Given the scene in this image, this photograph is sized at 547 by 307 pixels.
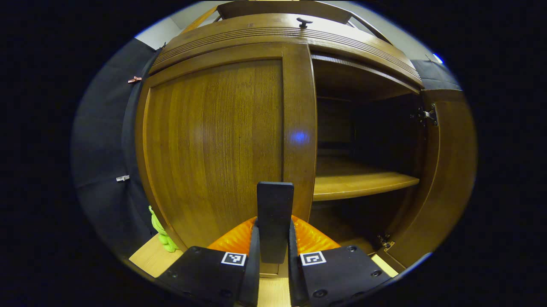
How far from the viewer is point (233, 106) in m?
0.141

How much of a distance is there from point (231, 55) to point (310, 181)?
207 mm

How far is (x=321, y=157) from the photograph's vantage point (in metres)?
0.446

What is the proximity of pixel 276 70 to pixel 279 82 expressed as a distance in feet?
0.067

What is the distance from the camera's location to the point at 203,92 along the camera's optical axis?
137mm

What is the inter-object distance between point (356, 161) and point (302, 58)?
1.250 feet

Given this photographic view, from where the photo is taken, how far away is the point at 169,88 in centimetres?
13.3

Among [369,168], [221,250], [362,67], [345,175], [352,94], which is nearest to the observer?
[221,250]

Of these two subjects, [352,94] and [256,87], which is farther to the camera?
[352,94]

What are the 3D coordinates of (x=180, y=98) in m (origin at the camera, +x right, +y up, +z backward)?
(-0.125, 0.088, -0.137)

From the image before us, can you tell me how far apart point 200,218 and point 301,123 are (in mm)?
209

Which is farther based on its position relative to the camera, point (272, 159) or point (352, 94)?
point (352, 94)

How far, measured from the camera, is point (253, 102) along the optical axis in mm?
140

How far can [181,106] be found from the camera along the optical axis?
0.140 m

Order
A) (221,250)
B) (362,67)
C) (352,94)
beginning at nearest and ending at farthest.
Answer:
1. (221,250)
2. (362,67)
3. (352,94)

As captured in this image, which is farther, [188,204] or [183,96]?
[188,204]

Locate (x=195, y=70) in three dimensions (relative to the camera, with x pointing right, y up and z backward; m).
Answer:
(-0.106, 0.133, -0.129)

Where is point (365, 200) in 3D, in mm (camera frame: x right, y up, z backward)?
(325, -176, -374)

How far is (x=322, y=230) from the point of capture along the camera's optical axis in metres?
0.403

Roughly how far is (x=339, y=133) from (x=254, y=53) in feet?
1.509

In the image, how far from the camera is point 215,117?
14.3 centimetres

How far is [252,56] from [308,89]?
0.088 metres

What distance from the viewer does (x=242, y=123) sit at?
0.145 metres
